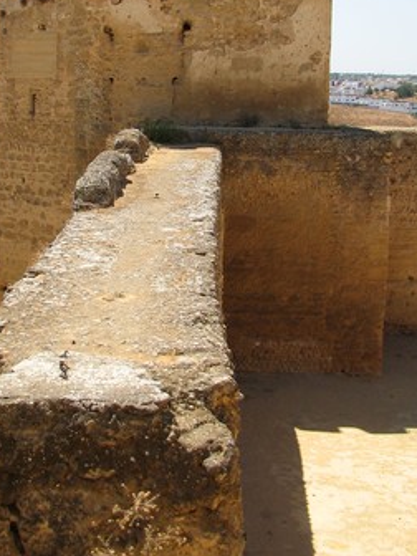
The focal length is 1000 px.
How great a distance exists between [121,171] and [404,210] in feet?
18.6

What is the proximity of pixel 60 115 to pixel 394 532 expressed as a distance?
6.85 meters

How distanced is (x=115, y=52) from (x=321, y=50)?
261cm

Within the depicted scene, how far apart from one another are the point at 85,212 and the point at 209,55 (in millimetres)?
5867

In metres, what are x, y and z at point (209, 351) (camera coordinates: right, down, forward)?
(0.00, 0.27, 3.65)

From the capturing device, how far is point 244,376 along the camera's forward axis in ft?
37.1

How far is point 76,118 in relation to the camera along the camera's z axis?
12.3 metres

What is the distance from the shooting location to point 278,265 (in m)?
11.1

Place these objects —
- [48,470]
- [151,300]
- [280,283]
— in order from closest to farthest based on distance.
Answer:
1. [48,470]
2. [151,300]
3. [280,283]

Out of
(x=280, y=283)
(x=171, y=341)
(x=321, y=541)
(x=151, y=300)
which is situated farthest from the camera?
(x=280, y=283)

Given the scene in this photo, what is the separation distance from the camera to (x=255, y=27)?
12319 mm

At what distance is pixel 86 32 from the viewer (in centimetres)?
1213

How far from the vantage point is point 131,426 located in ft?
9.79

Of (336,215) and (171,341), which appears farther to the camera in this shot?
(336,215)

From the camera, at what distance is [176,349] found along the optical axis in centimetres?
370

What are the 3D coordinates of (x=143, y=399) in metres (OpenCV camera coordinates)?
(-0.20, 0.37, 3.07)

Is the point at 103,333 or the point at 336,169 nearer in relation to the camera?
the point at 103,333

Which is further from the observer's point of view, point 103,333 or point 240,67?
point 240,67

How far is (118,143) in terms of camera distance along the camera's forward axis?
9572 millimetres

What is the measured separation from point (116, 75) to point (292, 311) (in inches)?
147

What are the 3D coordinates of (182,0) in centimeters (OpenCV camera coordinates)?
(-32, -343, 1218)

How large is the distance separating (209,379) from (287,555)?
4606mm

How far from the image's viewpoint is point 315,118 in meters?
12.7
